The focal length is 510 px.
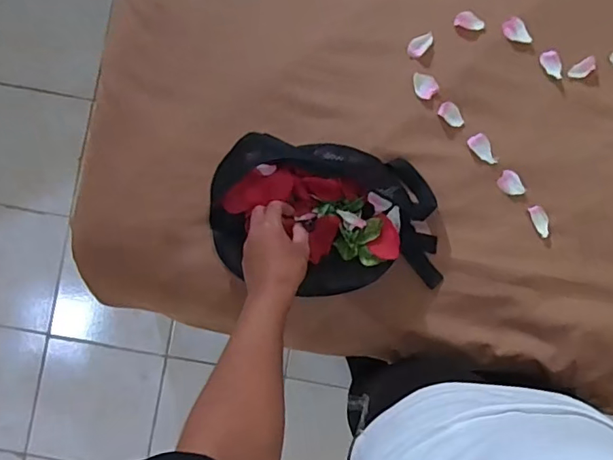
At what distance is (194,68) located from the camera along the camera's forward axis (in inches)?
28.10

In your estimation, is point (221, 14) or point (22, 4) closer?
point (221, 14)

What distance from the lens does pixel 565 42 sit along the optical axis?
2.441ft

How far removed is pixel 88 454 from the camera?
48.52 inches

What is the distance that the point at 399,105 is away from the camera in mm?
717

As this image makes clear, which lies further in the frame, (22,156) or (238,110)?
(22,156)

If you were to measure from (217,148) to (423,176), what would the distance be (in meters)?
0.292

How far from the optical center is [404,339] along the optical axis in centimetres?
70.8

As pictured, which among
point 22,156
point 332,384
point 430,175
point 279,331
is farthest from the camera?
point 22,156

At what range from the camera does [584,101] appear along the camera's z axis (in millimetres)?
720

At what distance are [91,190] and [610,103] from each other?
2.436 feet

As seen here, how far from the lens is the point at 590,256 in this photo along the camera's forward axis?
72.2 centimetres

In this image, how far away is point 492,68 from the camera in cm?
71.7

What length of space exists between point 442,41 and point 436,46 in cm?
1.0

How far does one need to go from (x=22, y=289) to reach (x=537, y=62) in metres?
1.234

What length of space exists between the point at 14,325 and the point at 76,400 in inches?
9.50

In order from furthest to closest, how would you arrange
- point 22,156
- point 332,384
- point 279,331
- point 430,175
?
point 22,156 > point 332,384 > point 430,175 > point 279,331

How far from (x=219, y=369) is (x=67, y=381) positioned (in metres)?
0.976

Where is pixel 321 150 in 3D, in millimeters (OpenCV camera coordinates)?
(20, -106, 682)

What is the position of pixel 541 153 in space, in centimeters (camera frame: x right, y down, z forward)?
(32.9, -10.7, 71.4)

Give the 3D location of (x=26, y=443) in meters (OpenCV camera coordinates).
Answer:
(-0.688, 0.524, 1.254)

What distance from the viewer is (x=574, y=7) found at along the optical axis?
74.6cm

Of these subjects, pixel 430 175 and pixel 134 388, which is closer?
pixel 430 175
